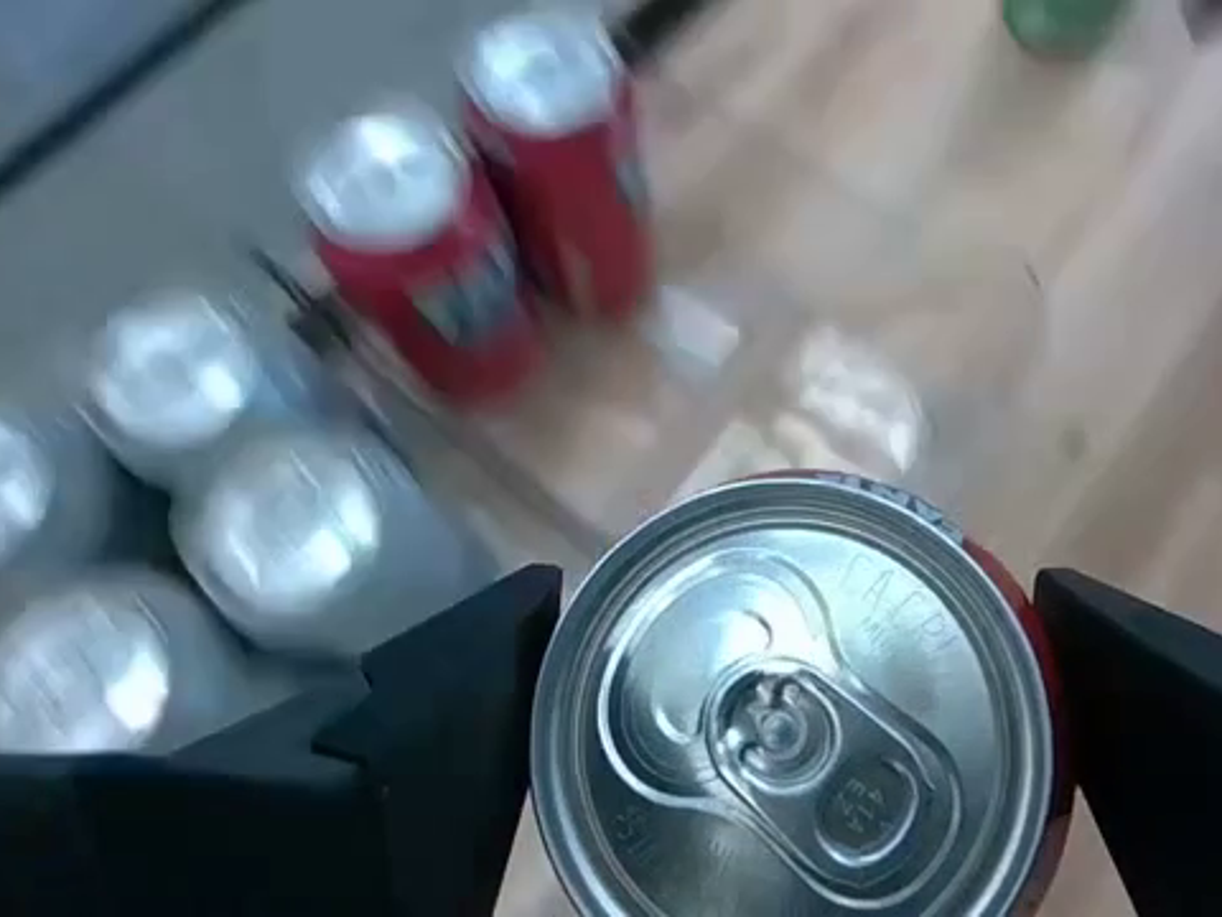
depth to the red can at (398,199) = 0.268 metres
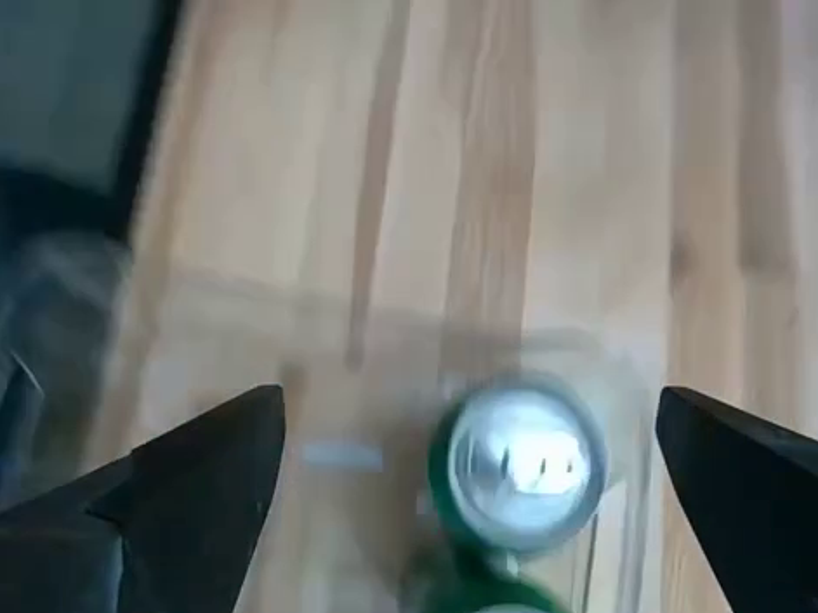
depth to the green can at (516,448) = 0.184 metres
